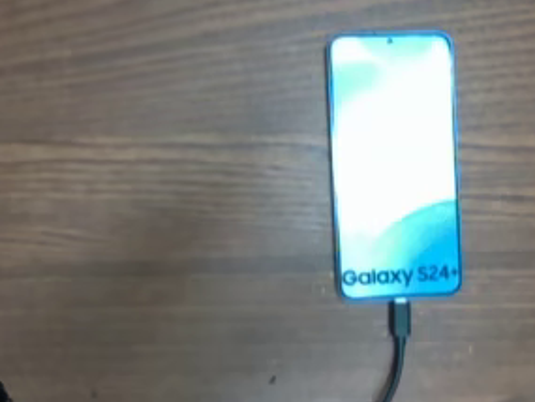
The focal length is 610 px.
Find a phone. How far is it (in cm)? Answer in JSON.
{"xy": [393, 108], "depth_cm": 36.3}
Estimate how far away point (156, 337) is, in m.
0.358
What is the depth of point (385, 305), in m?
0.370
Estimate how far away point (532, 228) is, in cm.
37.9
